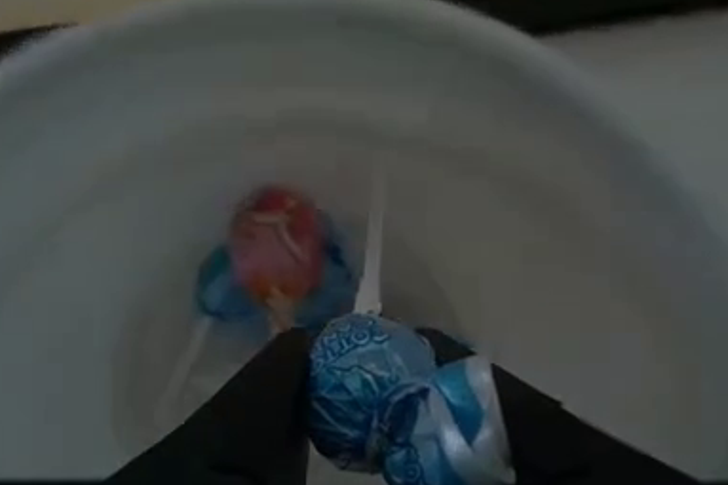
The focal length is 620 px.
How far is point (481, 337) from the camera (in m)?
0.190
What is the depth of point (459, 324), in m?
0.189
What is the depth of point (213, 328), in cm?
18.8
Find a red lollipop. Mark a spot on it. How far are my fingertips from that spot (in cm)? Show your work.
Where the fingertips would meet: pixel (367, 362), depth ≈ 11.0 cm
Red lollipop: pixel (274, 246), depth ≈ 17.1 cm
Forward = object depth − fingertip depth = 17.1 − 11.0 = 6.1 cm
Right of the fingertips ≈ -2.0 cm
Down from the fingertips ≈ -2.1 cm
Distance = √(forward² + right² + down²) = √(6.1² + (-2.0)² + (-2.1)²) = 6.8 cm
